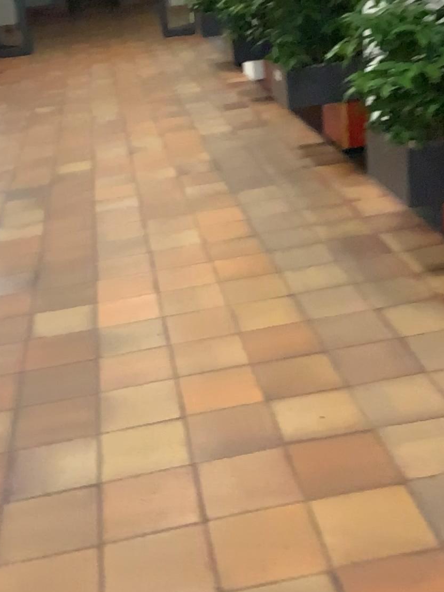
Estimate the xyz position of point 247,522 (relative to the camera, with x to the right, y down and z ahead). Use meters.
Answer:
(0.06, 0.54, 2.05)

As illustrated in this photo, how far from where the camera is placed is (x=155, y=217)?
4.26 metres

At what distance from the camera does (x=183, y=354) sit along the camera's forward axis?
2870mm

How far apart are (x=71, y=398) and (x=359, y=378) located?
899 millimetres

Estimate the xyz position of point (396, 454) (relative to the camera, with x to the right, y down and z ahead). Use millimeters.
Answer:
(452, 411, 2219)

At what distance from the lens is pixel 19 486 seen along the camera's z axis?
231cm

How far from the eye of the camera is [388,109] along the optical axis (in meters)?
3.03

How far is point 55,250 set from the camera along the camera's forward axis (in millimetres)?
4016

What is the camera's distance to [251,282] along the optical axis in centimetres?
337

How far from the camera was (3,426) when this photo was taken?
261cm

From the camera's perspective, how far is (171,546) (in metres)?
2.01

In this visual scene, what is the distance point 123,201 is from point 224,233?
0.86 m

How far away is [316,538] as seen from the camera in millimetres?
1968

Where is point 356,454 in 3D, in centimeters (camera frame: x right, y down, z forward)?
(35, 41, 224)
